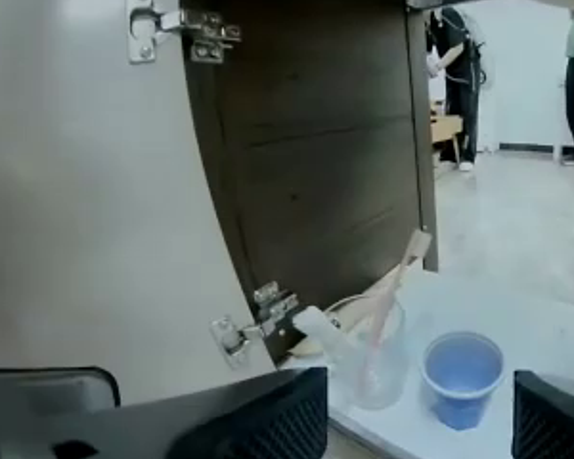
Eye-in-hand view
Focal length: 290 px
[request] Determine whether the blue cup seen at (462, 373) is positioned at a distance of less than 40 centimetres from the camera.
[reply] Yes.
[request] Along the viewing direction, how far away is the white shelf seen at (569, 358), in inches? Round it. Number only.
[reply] 8
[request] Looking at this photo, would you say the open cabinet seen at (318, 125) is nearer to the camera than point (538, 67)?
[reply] Yes.
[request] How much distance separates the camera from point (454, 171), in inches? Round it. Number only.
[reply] 81
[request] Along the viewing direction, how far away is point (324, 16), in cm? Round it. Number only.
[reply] 34
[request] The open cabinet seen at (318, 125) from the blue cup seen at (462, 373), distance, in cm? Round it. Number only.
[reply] 33
